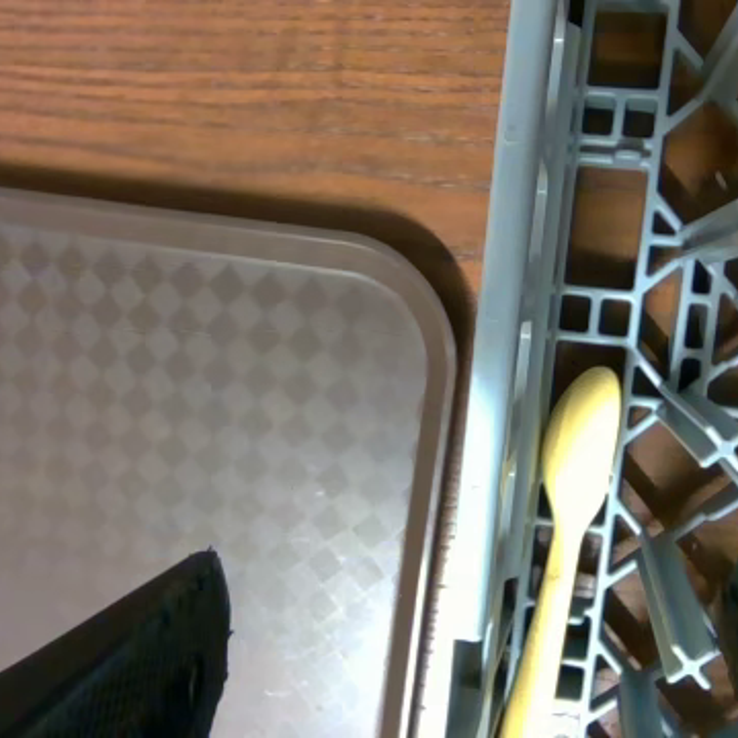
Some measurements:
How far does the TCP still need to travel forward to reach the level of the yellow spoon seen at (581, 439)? Around 0.114 meters.
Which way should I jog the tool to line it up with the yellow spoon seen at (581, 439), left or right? Right.
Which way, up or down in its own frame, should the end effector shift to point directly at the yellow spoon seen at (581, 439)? Down.
